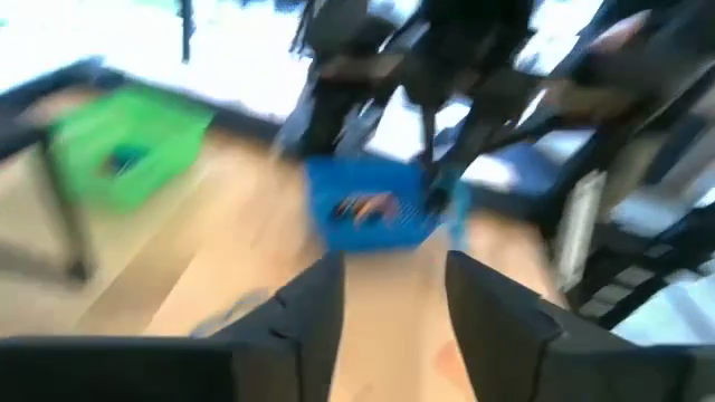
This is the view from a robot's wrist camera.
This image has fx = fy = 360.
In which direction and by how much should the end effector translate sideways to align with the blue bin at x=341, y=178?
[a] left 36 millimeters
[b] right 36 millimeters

[a] left 36 millimeters

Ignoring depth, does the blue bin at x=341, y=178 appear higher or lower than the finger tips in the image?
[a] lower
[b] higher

[b] higher

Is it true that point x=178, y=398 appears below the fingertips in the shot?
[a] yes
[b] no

[a] yes

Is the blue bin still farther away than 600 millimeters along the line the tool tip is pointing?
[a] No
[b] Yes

[a] No

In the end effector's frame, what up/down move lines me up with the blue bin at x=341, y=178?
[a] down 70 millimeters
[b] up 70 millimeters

[a] down 70 millimeters

